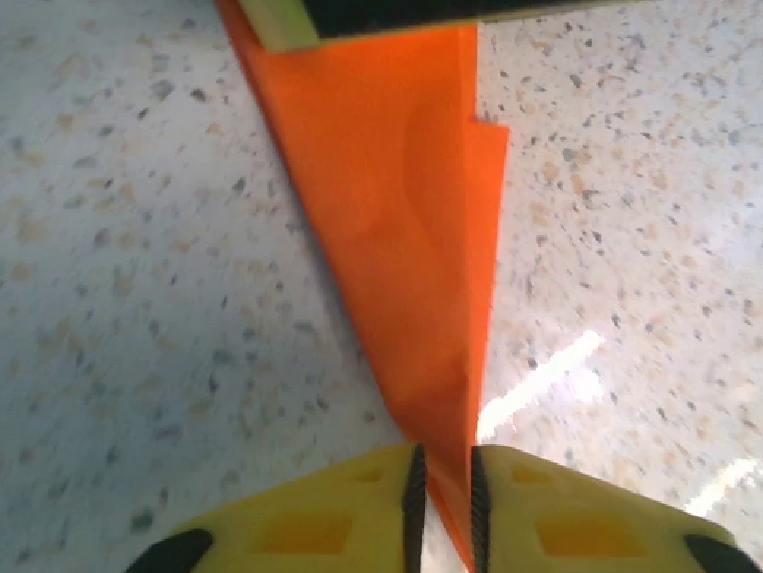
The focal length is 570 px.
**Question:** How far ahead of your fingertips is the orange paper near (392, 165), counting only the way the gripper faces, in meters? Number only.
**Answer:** 0.035

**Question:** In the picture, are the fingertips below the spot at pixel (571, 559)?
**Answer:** no

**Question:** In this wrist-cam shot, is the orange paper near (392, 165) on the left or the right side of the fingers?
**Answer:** left

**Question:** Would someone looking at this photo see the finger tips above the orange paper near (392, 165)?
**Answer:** no

